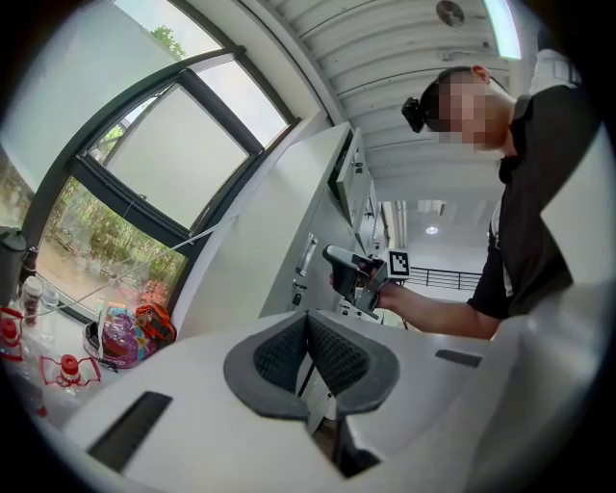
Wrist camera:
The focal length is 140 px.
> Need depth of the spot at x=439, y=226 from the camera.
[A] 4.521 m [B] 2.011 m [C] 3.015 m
[A] 4.521 m
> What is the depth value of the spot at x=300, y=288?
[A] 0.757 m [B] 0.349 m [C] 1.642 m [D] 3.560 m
[B] 0.349 m
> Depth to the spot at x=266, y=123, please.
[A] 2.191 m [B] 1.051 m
[B] 1.051 m
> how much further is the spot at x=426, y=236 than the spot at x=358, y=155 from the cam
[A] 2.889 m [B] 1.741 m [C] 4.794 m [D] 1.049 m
[C] 4.794 m
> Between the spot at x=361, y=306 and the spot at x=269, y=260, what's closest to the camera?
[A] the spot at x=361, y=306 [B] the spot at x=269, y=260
[A] the spot at x=361, y=306
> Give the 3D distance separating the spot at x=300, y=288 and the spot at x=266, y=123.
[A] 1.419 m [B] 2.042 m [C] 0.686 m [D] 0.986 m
[A] 1.419 m
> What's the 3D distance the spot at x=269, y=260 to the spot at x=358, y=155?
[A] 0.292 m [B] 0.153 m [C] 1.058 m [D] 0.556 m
[D] 0.556 m
